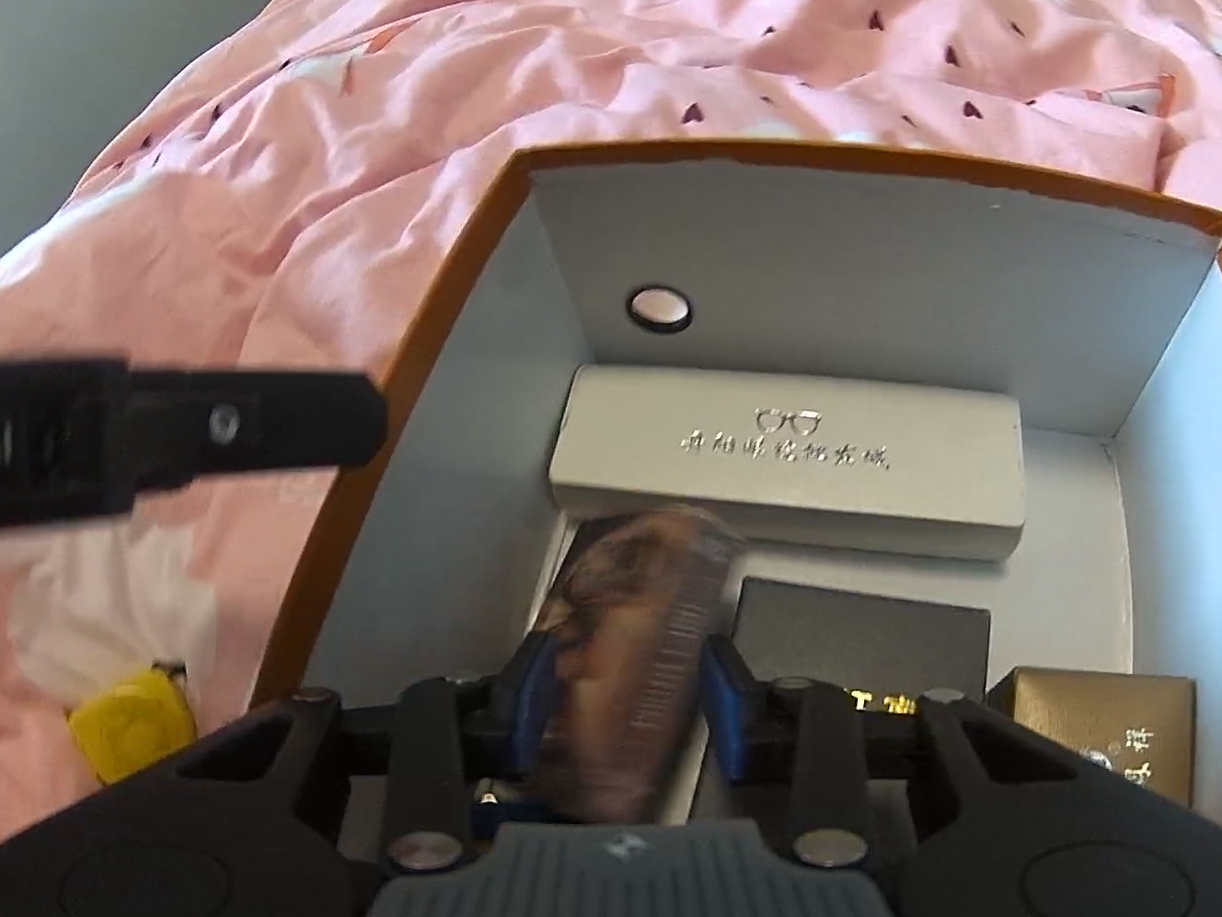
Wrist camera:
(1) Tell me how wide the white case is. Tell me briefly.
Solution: Around 0.056 metres, I'd say.
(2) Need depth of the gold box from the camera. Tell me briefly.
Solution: I'd estimate 0.140 metres.
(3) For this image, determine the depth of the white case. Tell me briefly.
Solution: 0.209 metres or so.
